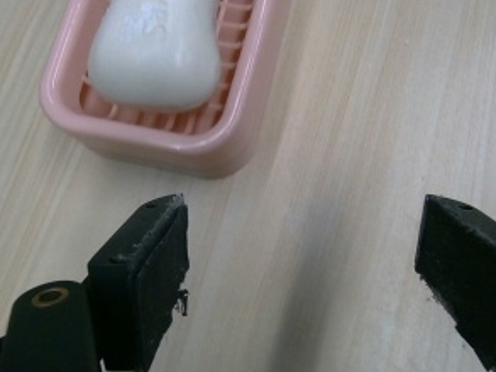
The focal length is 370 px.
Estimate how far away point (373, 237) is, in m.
0.158
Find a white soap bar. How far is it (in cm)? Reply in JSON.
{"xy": [154, 60], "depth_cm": 12.9}
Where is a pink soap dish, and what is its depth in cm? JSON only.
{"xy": [197, 141], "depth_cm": 13.7}
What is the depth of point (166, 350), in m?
0.155
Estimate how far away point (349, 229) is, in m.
0.160
